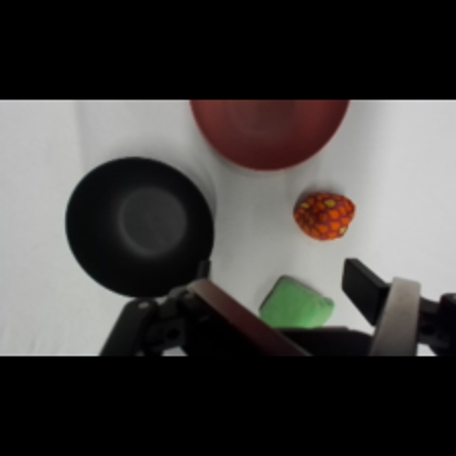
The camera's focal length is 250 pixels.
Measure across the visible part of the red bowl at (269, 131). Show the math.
Real size ≈ 14.6 cm
Edge pixels: (204, 135), (332, 135)
Size in the image = 332 − 204 = 128 px
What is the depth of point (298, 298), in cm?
35.4
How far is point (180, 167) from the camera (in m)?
0.335
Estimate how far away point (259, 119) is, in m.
0.319
